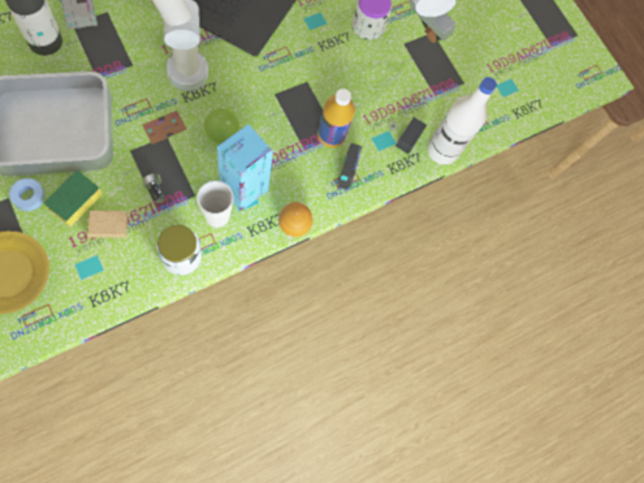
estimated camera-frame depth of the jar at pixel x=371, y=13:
151 centimeters
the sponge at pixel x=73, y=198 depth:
136 centimeters
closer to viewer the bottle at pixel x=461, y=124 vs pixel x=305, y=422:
the bottle at pixel x=461, y=124
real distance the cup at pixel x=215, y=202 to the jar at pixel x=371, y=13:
57 centimeters
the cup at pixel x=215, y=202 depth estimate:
141 centimeters
